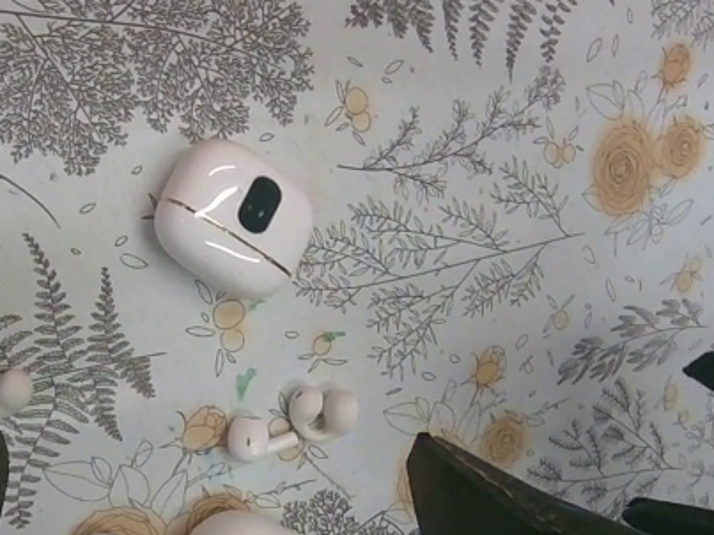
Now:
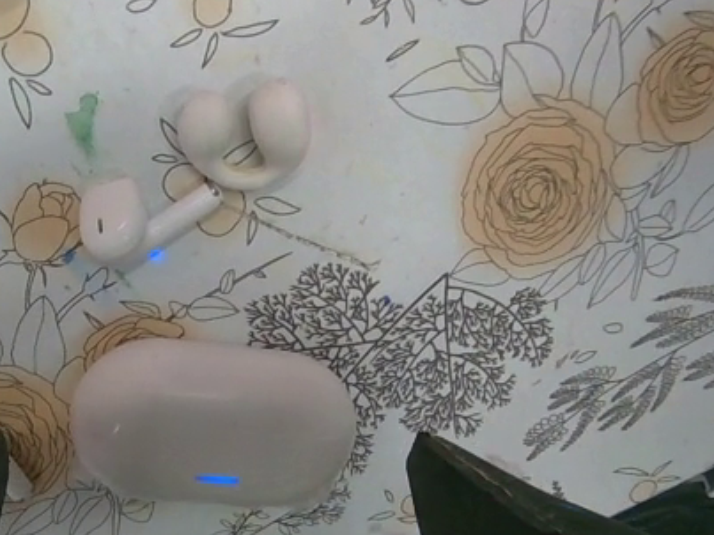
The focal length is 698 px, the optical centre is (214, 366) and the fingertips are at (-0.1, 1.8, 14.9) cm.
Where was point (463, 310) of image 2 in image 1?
[386, 534]
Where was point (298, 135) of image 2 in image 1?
[353, 420]
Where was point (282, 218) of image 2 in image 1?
[318, 460]
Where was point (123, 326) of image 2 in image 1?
[218, 499]
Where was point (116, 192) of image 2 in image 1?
[259, 424]
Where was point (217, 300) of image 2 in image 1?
[271, 497]
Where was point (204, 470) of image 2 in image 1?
out of view
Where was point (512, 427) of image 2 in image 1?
out of view
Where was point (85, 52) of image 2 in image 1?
[259, 348]
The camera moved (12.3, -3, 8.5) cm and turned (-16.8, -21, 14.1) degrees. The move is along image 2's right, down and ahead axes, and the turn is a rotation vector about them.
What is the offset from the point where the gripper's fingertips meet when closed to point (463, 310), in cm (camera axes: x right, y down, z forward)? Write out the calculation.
Match in image 1: (386, 534)
Lens distortion: small
Corrected for the turn = (386, 534) rotated by (16.8, 21, -14.1) degrees = (710, 247)
Parallax in x = 710 - 463 = 247 px
Pixels from centre = 710 - 214 = 496 px
Depth = (focal length * move right - pixels from centre * move ahead) / parallax = (698 * 12.3 - 496 * 8.5) / 247 = (8585.4 - 4216) / 247 = 4369.4 / 247 = 17.7 cm
Right of the camera = (x - centre x) * depth / focal length = (463 - 214) * 17.7 / 698 = 6.3 cm
Down from the camera = (y - centre y) * depth / focal length = (310 - 366) * 17.7 / 698 = -1.4 cm
From the fingertips = (right, down, depth) - fingertips = (6.3, -1.4, 17.7) - (-0.1, 1.8, 14.9) = (6.4, -3.2, 2.8) cm
Is that point where the fingertips would close? no
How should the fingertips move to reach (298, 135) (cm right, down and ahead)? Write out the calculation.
Match in image 1: (353, 420)
Lens distortion: small
Corrected for the turn = (353, 420) rotated by (16.8, 21, -14.1) degrees = (647, 125)
Parallax in x = 647 - 298 = 349 px
Pixels from centre = 647 - 214 = 433 px
Depth = (focal length * move right - pixels from centre * move ahead) / parallax = (698 * 12.3 - 433 * 8.5) / 349 = (8585.4 - 3680.5) / 349 = 4904.9 / 349 = 14.1 cm
Right of the camera = (x - centre x) * depth / focal length = (298 - 214) * 14.1 / 698 = 1.7 cm
Down from the camera = (y - centre y) * depth / focal length = (135 - 366) * 14.1 / 698 = -4.7 cm
From the fingertips = (right, down, depth) - fingertips = (1.7, -4.7, 14.1) - (-0.1, 1.8, 14.9) = (1.8, -6.5, -0.8) cm
Is that point where the fingertips would close? no
